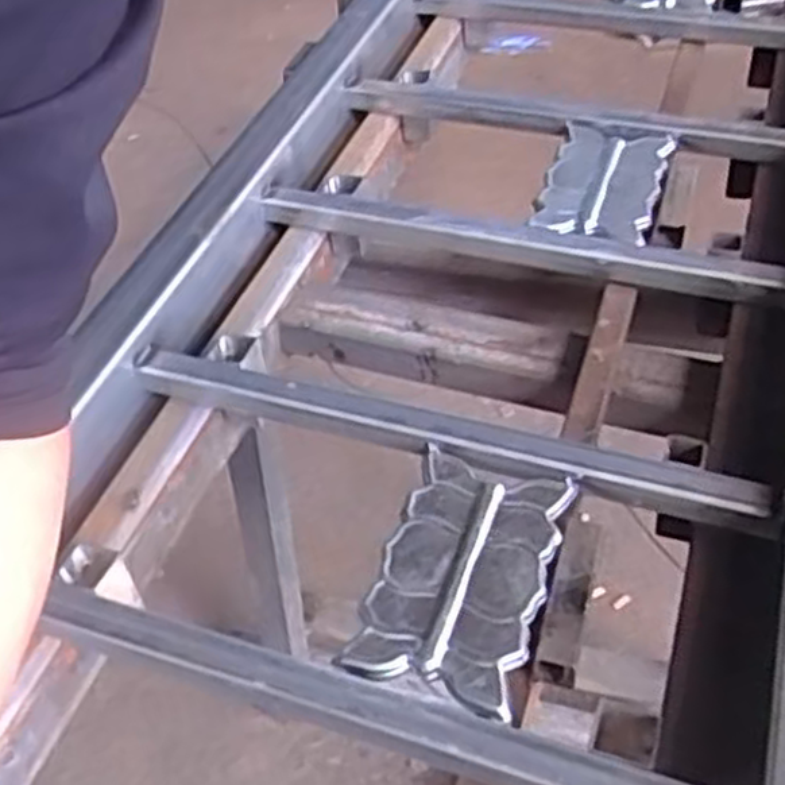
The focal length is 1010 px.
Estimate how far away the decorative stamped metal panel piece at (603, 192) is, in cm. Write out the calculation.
Edges: (529, 224), (676, 142)
Real size ≈ 11.8 cm
Apparent size = √((676 − 529)² + (224 − 142)²) = 168 px
Distance = focal length × real size / apparent size = 1010 × 11.8 / 168 = 70.9 cm
